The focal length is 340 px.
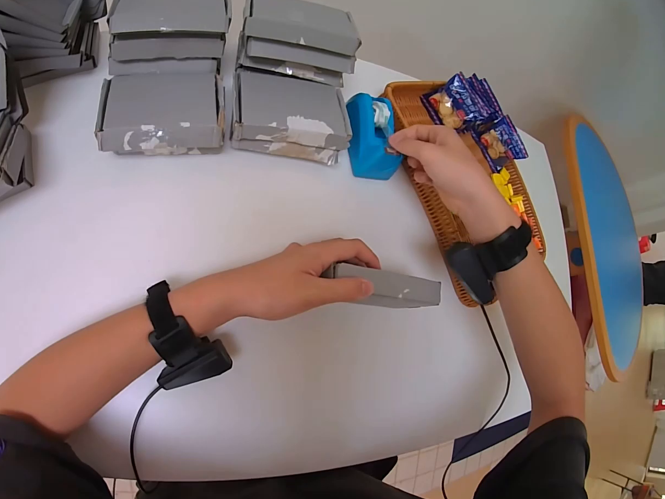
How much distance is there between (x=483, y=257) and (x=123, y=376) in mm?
356

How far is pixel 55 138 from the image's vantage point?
28.9 cm

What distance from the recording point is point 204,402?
11.69 inches

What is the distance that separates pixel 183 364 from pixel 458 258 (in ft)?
0.936

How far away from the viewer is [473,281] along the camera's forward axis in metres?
0.335

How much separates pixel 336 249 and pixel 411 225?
0.183m

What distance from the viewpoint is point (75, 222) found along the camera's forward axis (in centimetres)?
28.4

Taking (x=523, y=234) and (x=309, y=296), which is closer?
(x=309, y=296)

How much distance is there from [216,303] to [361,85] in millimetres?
404

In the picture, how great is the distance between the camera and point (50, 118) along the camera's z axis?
291 mm

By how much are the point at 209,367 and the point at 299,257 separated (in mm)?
130

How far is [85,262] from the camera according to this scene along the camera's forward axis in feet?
0.932

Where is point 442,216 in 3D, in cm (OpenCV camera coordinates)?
(15.5, -4.8, 45.4)

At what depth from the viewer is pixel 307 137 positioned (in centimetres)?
36.5

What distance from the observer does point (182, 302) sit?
250mm

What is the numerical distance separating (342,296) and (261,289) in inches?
2.72

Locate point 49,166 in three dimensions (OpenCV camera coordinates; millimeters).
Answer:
(-318, -110, 281)

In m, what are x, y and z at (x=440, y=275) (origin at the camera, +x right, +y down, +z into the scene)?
(0.156, 0.034, 0.464)

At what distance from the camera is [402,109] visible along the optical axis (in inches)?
19.54
